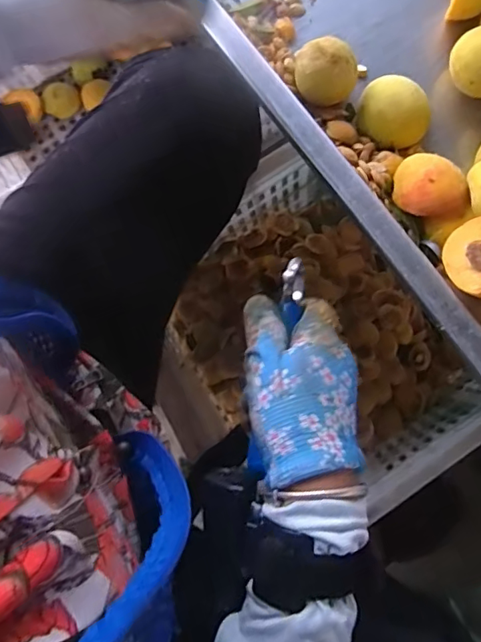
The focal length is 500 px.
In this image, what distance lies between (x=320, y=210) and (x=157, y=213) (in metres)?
0.368

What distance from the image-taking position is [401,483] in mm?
494

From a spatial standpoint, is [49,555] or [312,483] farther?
[312,483]

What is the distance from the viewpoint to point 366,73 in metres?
0.407

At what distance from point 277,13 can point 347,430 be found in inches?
14.35

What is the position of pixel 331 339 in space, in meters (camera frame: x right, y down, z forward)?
(0.059, 0.009, 0.322)

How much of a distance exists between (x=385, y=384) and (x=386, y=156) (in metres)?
0.337

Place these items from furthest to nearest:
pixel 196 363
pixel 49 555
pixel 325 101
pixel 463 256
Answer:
1. pixel 196 363
2. pixel 325 101
3. pixel 463 256
4. pixel 49 555

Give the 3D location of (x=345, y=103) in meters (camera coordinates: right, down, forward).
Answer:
(0.092, -0.192, 0.408)

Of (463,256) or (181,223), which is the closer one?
(463,256)

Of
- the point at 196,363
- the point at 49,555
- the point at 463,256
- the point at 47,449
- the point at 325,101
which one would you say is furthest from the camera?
the point at 196,363

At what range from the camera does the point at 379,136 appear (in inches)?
15.25

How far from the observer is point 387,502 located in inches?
19.34

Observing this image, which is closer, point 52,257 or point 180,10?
point 180,10

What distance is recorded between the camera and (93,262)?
1.434 ft

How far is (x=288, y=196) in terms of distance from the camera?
657 millimetres

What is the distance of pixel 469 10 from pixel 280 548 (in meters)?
0.440

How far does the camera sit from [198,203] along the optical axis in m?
0.447

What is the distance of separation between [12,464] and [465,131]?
1.449 ft

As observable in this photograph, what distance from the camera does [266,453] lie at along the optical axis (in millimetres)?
304

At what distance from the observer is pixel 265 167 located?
0.537 metres

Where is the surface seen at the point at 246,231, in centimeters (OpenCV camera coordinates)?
(1.1, -12.6, 67.0)

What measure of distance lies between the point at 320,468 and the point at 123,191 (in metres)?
0.271
